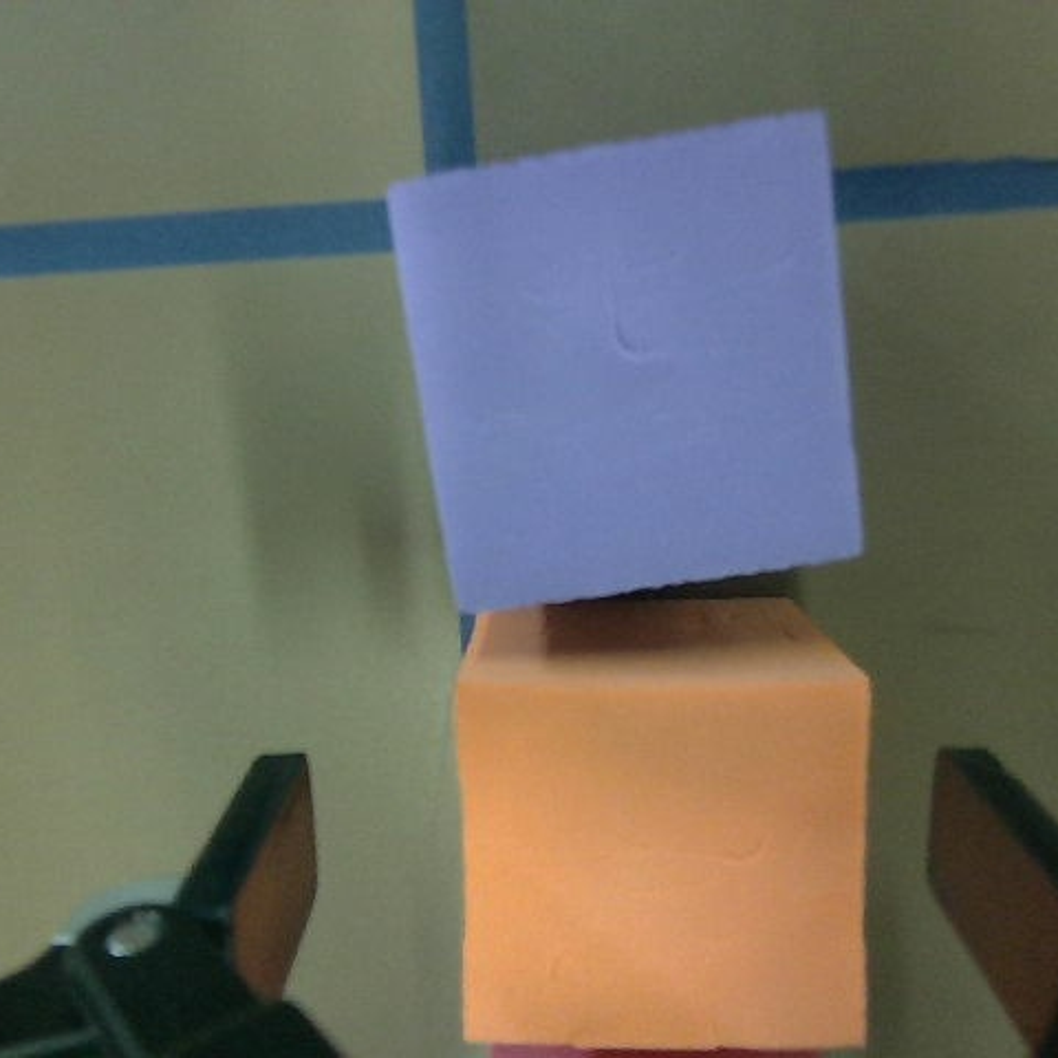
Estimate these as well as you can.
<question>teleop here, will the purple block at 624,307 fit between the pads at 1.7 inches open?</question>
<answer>No</answer>
